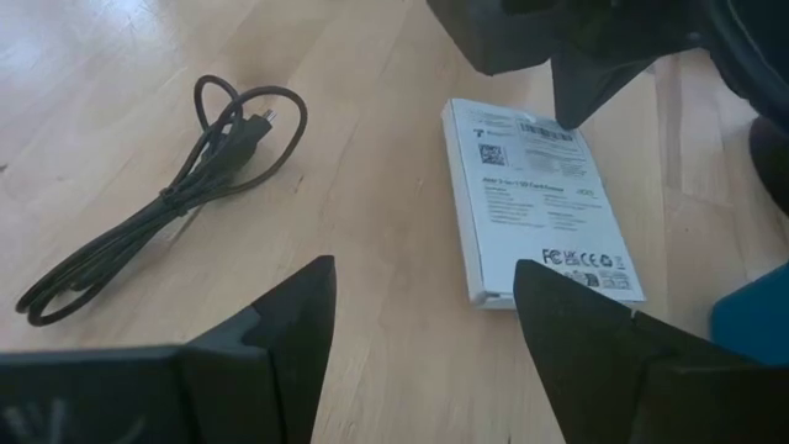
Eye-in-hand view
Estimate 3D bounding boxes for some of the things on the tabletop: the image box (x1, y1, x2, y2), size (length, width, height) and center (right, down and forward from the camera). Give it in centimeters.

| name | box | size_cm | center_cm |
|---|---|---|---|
| black coiled cable | [16, 75, 308, 326] | [12.7, 4.9, 2.9] | [-8.9, -0.6, 17.3] |

